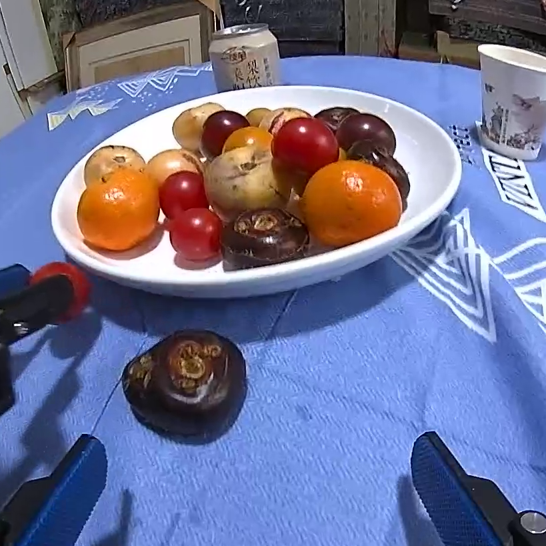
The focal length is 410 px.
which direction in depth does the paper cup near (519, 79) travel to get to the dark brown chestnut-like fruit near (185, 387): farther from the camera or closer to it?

closer

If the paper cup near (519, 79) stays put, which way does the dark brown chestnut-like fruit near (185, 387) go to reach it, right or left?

right

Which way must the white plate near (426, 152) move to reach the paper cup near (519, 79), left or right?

right

